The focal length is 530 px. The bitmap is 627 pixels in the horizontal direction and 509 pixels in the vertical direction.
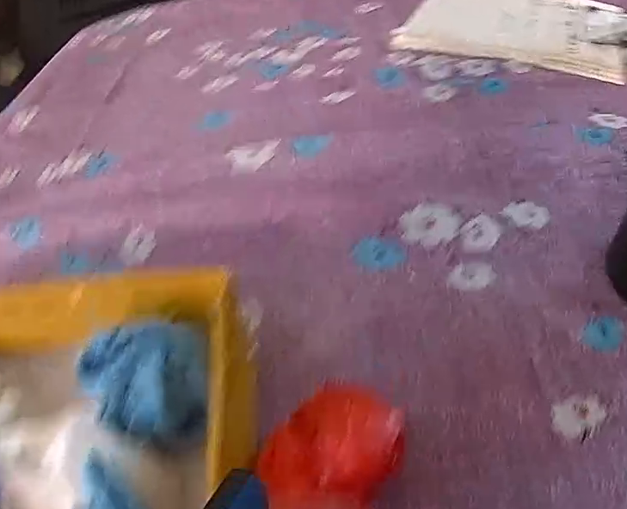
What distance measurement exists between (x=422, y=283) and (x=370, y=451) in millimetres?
100

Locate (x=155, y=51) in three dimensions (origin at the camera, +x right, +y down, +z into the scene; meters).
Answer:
(-0.169, -0.206, 0.497)

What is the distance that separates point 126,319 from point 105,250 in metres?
0.081

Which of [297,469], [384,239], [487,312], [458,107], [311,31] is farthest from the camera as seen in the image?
[311,31]

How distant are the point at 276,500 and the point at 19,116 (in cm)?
46.3

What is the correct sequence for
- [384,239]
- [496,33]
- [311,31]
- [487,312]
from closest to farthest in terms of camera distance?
1. [487,312]
2. [384,239]
3. [496,33]
4. [311,31]

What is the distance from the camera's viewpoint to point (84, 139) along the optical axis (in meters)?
0.390

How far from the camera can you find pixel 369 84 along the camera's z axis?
371mm

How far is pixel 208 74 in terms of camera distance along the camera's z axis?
0.431 m

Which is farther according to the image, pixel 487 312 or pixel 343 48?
pixel 343 48

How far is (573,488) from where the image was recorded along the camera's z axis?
0.521 ft

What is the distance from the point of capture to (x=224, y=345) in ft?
0.592

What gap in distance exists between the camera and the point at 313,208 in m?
0.279

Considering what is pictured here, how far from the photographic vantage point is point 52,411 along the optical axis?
0.710ft

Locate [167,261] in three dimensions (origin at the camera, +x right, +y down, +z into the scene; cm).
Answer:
(-7.7, 0.2, 27.1)

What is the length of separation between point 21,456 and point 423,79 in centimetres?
33.9

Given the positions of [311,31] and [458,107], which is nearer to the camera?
[458,107]

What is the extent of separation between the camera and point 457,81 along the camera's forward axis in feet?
1.189

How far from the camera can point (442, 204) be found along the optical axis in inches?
10.62

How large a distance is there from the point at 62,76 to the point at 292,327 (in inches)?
17.35

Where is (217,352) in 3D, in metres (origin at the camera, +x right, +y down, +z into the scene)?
(-0.033, 0.032, 0.176)

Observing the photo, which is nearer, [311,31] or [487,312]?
[487,312]

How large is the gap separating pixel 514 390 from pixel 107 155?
0.317 m
